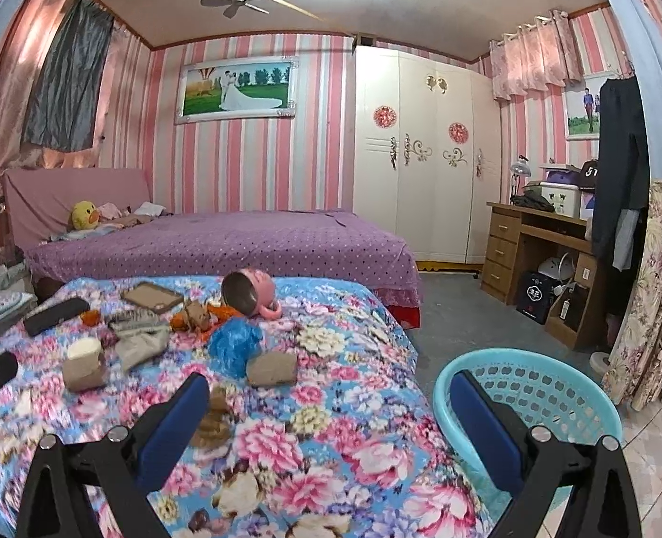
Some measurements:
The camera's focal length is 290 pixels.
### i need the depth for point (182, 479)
161 millimeters.

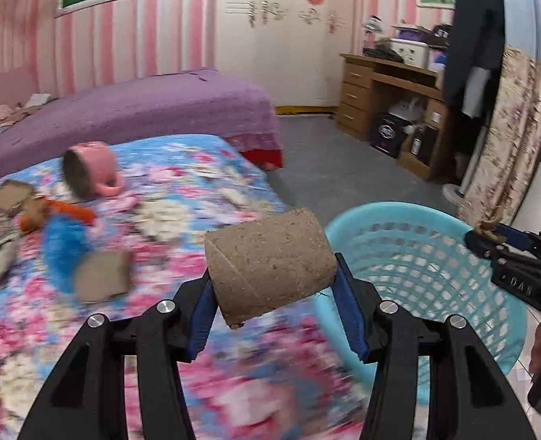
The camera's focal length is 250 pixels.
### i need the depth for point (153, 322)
66 millimeters.

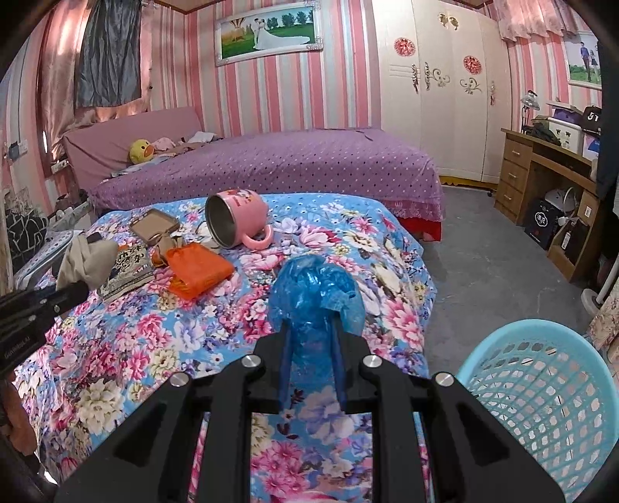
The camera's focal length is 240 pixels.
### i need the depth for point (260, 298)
228 millimeters.

